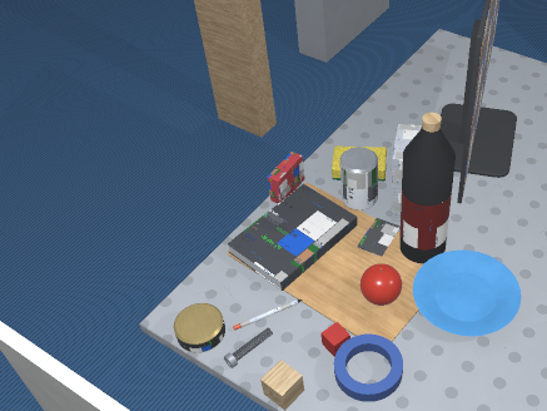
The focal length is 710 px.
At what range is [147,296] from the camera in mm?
2339

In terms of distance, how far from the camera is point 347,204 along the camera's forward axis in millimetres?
1419

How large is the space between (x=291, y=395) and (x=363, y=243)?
35.6 cm

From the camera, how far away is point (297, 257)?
1.316 meters

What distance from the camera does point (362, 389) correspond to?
111.3cm

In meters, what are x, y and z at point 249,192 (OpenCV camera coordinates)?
(-0.085, -0.048, 2.625)

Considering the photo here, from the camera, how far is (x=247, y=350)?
3.945ft

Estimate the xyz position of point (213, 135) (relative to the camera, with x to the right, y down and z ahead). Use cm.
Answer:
(-23.6, -27.5, 287.1)

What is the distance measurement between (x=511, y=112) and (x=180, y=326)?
881 millimetres

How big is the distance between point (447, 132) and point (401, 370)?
62.5cm

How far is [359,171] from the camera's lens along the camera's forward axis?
4.396 ft

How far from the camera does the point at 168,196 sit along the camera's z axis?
2656 mm

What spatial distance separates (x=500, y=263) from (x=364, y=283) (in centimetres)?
26.0

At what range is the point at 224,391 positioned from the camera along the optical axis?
81.15 inches

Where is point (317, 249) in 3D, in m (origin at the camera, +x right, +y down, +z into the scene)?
(0.082, 0.083, 1.323)

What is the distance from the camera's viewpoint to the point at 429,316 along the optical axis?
1.201 metres

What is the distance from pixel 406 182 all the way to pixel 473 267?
227mm
